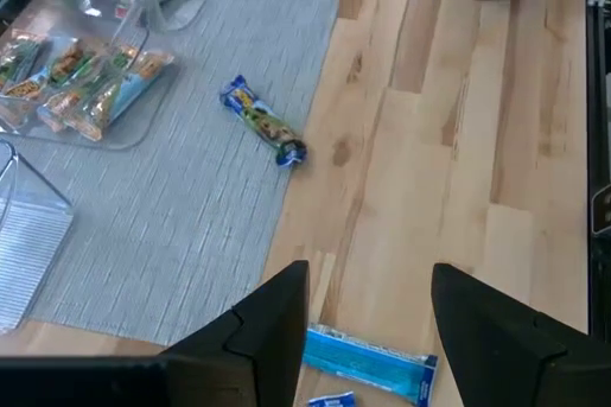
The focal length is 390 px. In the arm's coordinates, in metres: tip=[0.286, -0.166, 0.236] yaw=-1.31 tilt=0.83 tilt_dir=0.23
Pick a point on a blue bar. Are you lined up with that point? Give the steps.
Blue bar: pixel (369, 360)
Where the gripper would land if lowered straight down: (345, 370)
Gap right in the picture ~ 0.019 m
Gap up in the picture ~ 0.007 m
Picture right, in the arm's axes = (cos(yaw), sin(yaw)) = (cos(-1.31), sin(-1.31)) = (0.258, -0.966)
Picture up, in the arm's axes = (-sin(yaw), cos(yaw)) = (0.966, 0.258)
Move = gap right * picture right + gap up * picture up = 0.019 * (0.258, -0.966) + 0.007 * (0.966, 0.258) = (0.012, -0.017) m
Goal = tip + move = (0.286, -0.166) + (0.012, -0.017) = (0.298, -0.183) m
Length of the move = sqrt(0.012**2 + (-0.017)**2) = 0.021 m
Lined up (within 0.02 m)? 0.021 >= 0.02, so no
